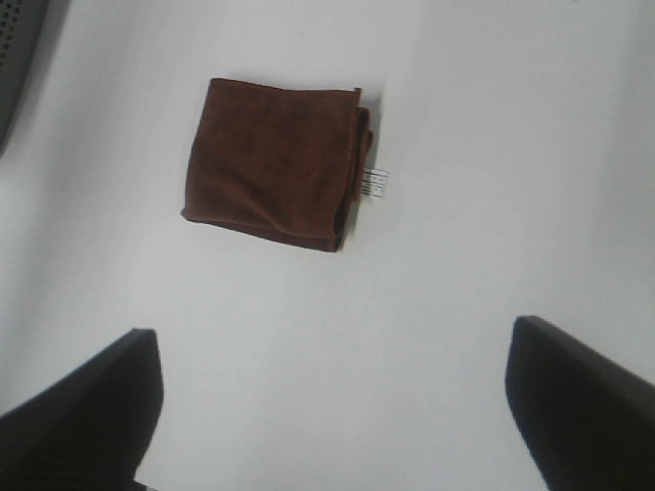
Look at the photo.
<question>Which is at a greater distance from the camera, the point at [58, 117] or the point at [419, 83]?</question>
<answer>point at [58, 117]</answer>
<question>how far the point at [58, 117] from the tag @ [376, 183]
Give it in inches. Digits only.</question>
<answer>14.4</answer>
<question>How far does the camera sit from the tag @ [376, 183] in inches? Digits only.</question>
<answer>17.2</answer>
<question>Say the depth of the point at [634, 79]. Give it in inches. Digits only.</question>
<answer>15.0</answer>
